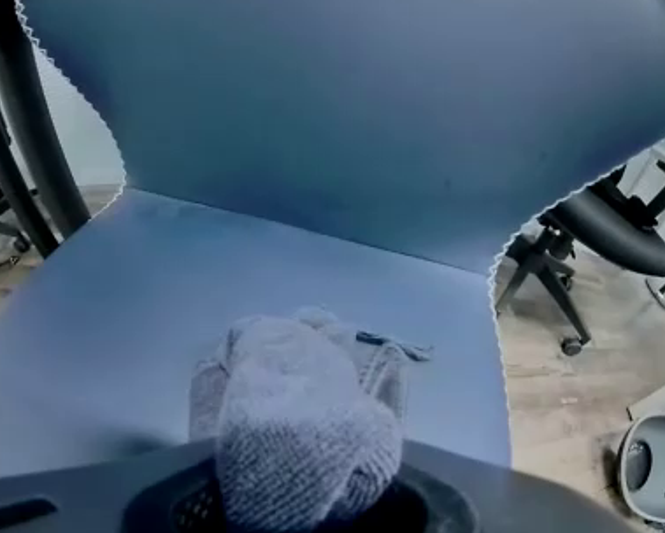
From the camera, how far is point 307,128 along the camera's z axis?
16.0 centimetres

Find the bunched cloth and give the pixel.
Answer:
[293, 432]

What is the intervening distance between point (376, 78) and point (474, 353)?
0.582ft

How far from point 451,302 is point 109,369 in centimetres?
23.0

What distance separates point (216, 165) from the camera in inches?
7.49

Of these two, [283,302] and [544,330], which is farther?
[544,330]

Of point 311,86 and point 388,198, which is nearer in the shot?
point 311,86

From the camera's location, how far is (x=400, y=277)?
0.195 meters

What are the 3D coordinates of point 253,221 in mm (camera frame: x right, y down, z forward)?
(-65, -38, 214)

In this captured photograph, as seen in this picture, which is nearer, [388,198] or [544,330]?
[388,198]

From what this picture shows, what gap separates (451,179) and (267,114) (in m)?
0.124

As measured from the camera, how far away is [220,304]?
6.28 inches

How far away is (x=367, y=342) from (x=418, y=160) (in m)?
0.117

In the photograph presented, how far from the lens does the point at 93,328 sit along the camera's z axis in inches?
5.12

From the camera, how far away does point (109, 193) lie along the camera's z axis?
96.5cm

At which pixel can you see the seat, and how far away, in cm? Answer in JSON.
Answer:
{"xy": [155, 293], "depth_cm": 15.6}

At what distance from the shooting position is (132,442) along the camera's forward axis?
94 millimetres

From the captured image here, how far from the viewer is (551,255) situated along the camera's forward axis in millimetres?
745

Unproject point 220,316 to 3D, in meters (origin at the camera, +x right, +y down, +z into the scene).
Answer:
(-0.070, 0.030, 0.153)
